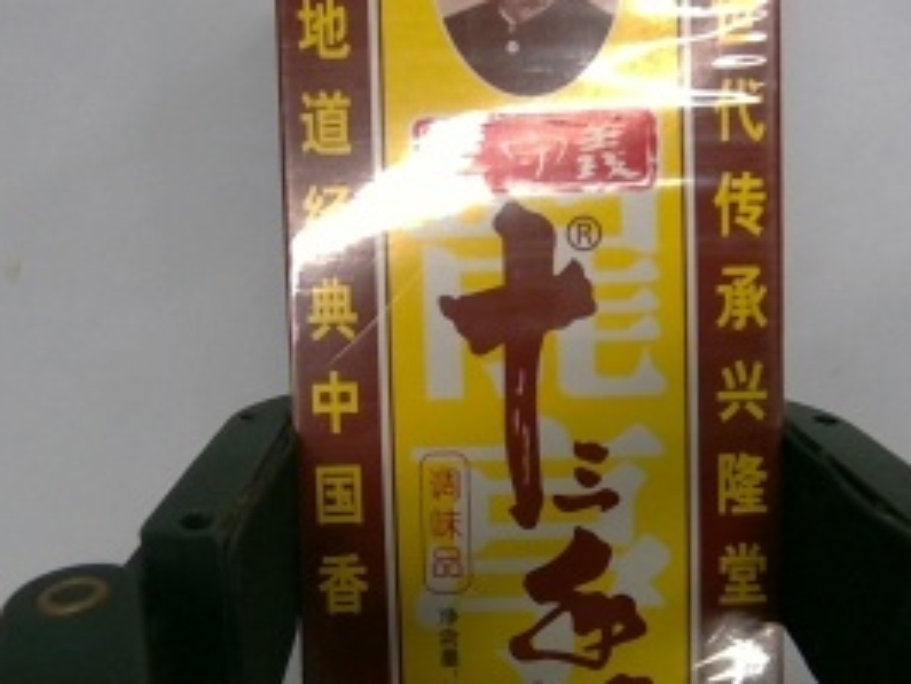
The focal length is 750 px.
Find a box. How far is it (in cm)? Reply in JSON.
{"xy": [534, 132], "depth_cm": 7.8}
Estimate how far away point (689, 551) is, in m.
0.081
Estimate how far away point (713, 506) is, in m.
0.081
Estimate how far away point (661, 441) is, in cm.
8.0
